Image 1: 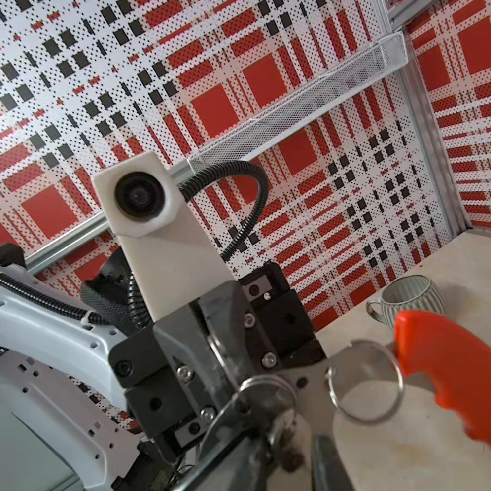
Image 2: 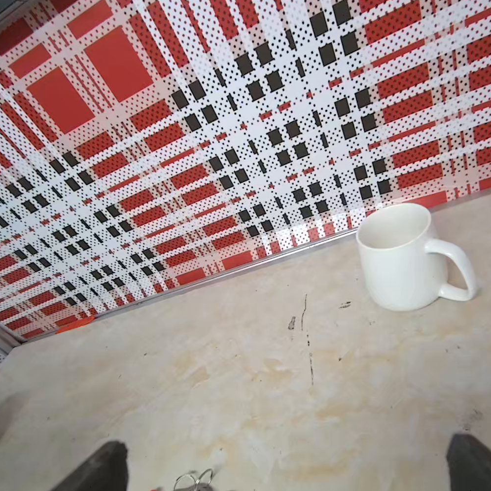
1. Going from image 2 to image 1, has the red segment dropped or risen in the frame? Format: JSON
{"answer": "dropped"}
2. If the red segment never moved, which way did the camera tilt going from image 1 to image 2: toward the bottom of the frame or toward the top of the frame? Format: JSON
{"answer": "toward the bottom of the frame"}
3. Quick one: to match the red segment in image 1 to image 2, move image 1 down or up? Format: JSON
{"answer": "up"}
